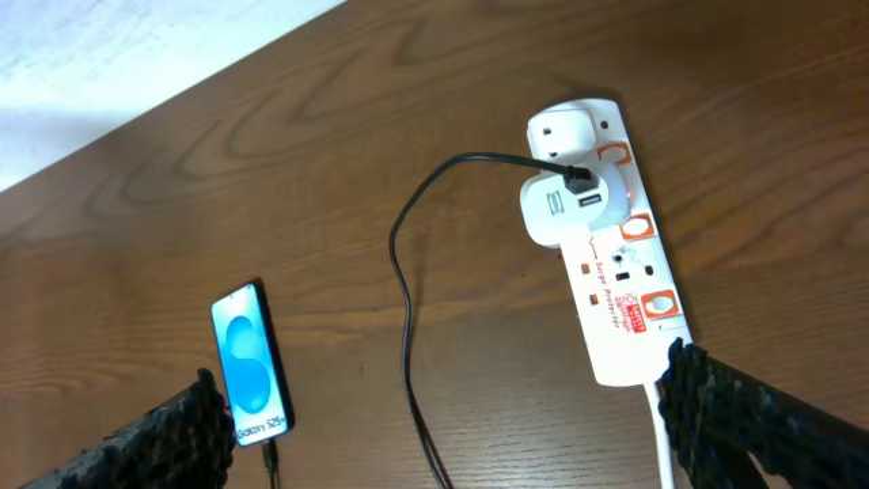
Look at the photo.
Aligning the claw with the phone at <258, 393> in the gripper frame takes 18 centimeters left and 25 centimeters down.
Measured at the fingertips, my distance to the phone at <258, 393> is 41 centimeters.
